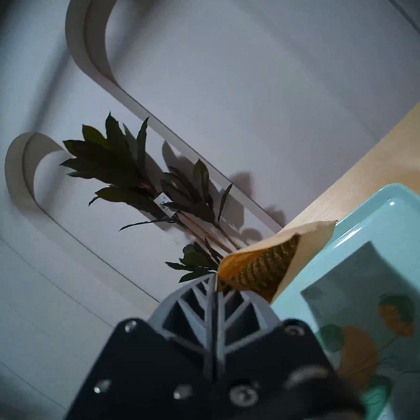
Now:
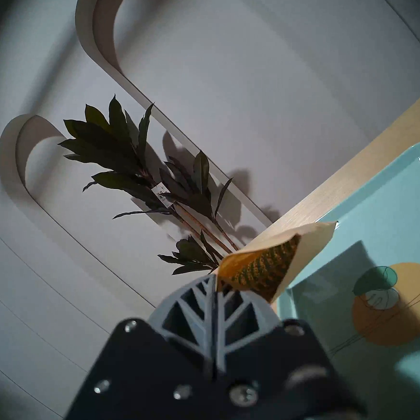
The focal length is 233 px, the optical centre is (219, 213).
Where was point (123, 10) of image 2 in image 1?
[112, 20]
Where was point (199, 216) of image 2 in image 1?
[202, 223]
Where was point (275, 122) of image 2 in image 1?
[273, 123]
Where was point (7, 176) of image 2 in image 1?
[16, 192]
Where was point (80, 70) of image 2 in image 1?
[76, 85]
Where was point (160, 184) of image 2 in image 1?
[162, 195]
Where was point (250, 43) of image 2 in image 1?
[242, 44]
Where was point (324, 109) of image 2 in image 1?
[322, 106]
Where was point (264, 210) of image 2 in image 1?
[268, 211]
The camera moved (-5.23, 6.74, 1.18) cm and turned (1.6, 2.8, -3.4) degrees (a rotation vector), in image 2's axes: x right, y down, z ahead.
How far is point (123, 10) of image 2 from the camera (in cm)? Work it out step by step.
In image 1: (112, 20)
Lens distortion: too large to triangulate
Depth by eye ≈ 121.9 cm
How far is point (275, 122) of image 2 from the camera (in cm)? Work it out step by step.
In image 1: (273, 123)
Lens distortion: small
With the camera's turn undone = (273, 123) rotated by (-1.6, -2.8, 3.4) degrees = (266, 134)
Shift in y = 134 - 122 = 12 px
Pixels from centre = 134 - 213 = -79 px
Depth = (focal length × move down - pixels from centre × move ahead) / shift = (233 × 6.74 - (-79) × 1.18) / 12 = (1570.42 - (-93.22)) / 12 = 1663.64 / 12 = 138.6 cm
